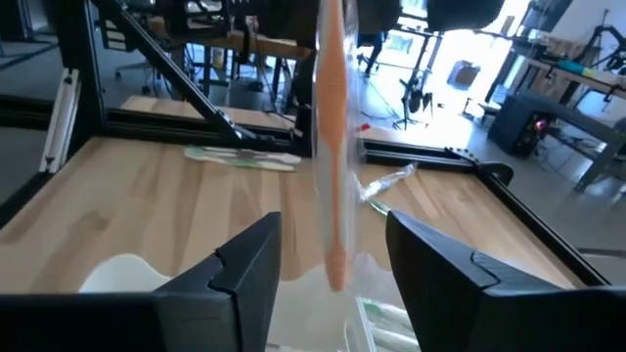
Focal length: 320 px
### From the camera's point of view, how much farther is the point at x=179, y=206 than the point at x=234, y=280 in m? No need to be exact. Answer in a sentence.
The difference in camera distance, the point at x=179, y=206 minus the point at x=234, y=280, is 0.35 metres.

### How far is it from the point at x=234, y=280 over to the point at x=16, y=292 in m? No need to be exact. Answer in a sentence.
The estimated distance from the point at x=16, y=292 to the point at x=234, y=280 is 0.34 metres.

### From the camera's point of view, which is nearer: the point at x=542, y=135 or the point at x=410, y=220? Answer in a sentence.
Out of the point at x=542, y=135 and the point at x=410, y=220, closest to the camera is the point at x=410, y=220.

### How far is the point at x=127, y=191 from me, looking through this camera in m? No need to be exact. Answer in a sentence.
The estimated depth of the point at x=127, y=191 from the camera is 0.42 metres.

